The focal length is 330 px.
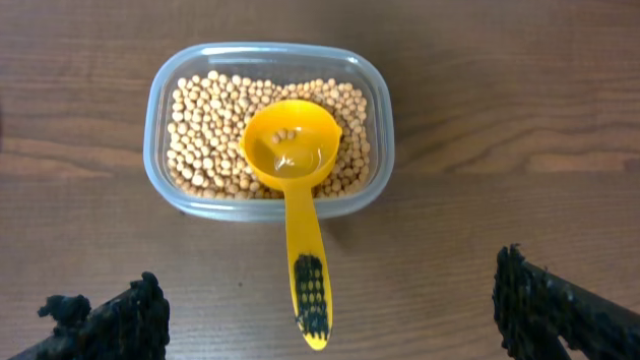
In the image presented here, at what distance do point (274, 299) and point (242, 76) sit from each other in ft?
0.559

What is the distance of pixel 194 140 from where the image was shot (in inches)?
8.69

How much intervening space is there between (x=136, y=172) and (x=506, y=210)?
320 mm

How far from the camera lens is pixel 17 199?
0.254m

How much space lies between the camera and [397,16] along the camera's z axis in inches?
13.13

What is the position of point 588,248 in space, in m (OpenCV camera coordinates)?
(0.240, 0.061, 0.293)

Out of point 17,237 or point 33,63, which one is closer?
point 17,237

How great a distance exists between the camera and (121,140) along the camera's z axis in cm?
27.3

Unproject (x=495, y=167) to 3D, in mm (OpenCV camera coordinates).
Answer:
(162, -12, 304)

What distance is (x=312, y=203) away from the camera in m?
0.198

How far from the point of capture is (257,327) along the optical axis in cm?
25.0

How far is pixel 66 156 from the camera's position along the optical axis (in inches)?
10.45

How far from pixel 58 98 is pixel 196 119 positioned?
0.493ft

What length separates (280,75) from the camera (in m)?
0.246

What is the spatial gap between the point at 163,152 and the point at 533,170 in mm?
315

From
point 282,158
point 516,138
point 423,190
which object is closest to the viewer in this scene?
point 282,158

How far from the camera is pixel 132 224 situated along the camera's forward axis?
0.259 meters

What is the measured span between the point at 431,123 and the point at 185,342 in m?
0.275

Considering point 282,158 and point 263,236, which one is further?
point 263,236

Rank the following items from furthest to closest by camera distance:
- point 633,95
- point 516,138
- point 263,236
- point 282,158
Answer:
point 633,95 > point 516,138 > point 263,236 > point 282,158

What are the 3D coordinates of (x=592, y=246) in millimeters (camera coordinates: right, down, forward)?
(244, 60, 294)

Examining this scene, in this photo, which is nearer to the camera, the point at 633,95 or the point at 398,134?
the point at 398,134

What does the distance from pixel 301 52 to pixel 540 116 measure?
0.248m
